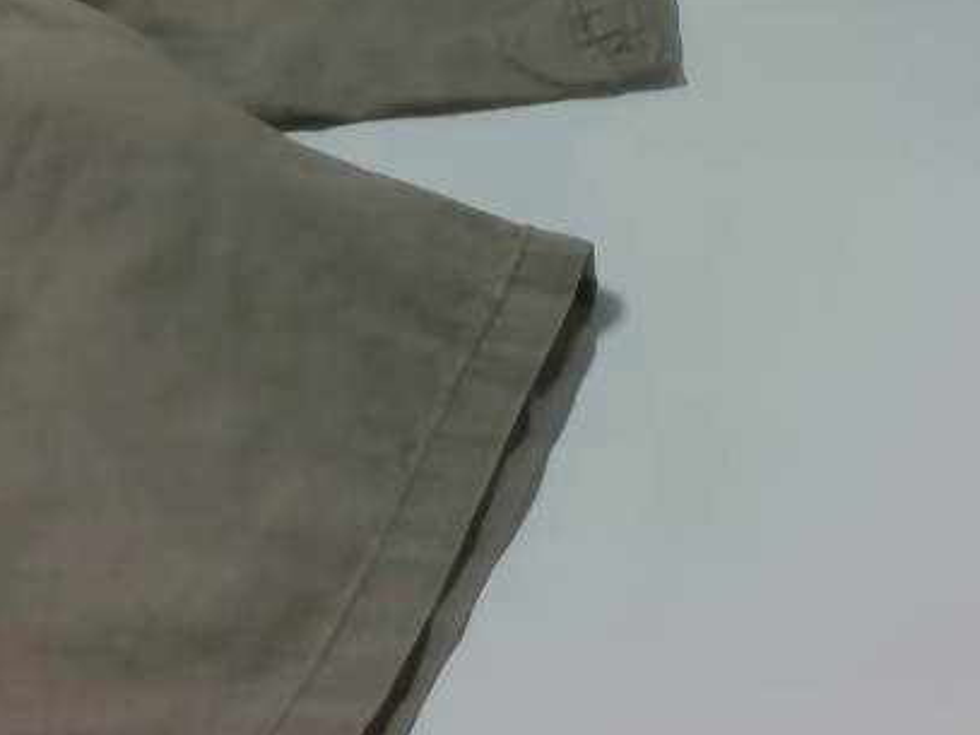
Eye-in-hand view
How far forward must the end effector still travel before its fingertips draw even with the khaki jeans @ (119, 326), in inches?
11.1 in.

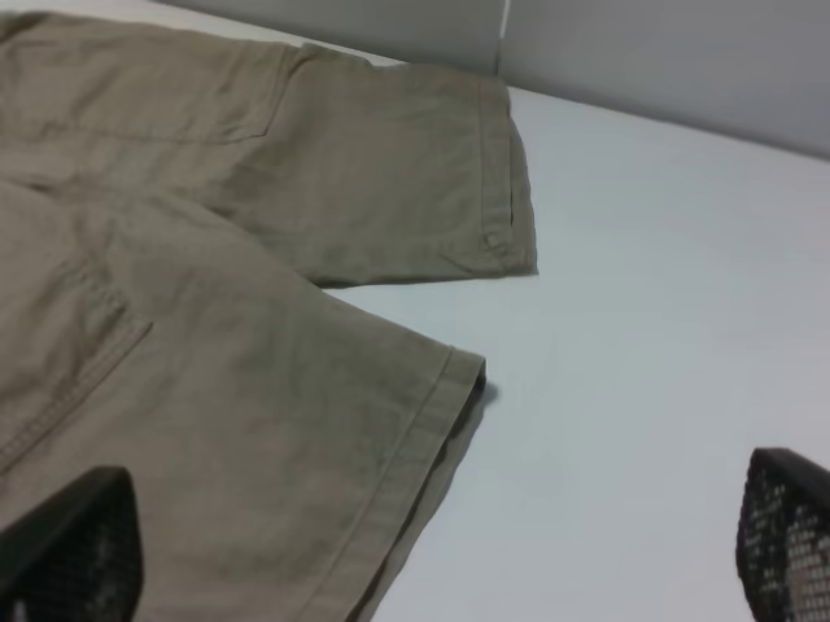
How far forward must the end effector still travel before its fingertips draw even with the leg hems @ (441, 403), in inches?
11.1 in.

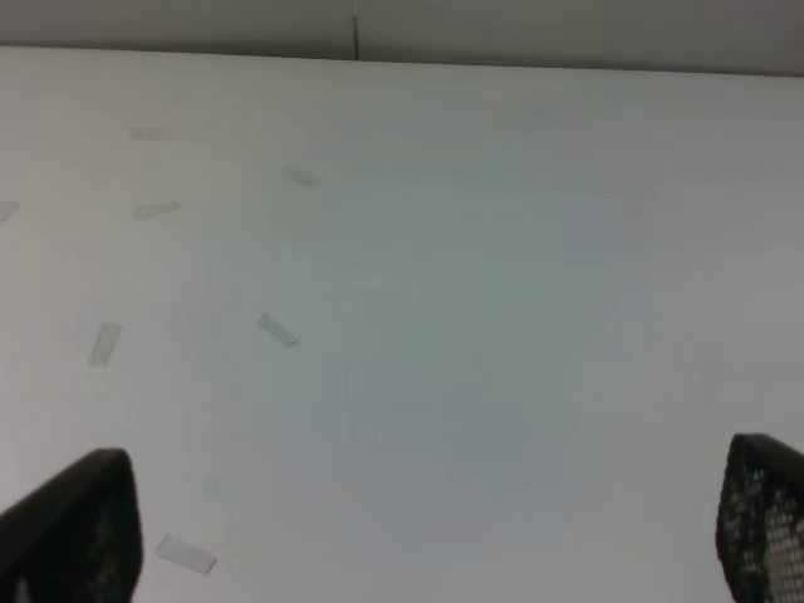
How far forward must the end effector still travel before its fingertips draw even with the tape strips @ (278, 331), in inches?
12.8 in.

